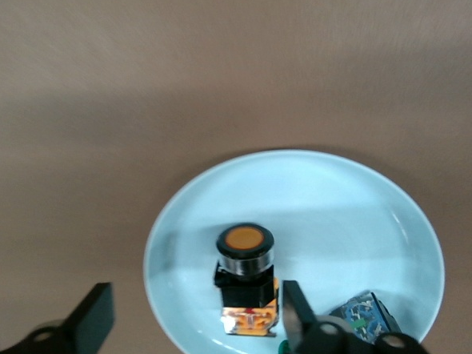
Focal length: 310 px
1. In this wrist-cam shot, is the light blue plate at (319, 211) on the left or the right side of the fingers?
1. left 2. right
2.
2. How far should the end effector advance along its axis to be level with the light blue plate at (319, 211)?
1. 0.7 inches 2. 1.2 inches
2.
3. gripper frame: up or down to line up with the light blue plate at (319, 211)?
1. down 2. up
2.
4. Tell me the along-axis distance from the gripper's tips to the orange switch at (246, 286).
0.7 inches
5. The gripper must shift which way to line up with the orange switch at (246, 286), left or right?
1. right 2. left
1.
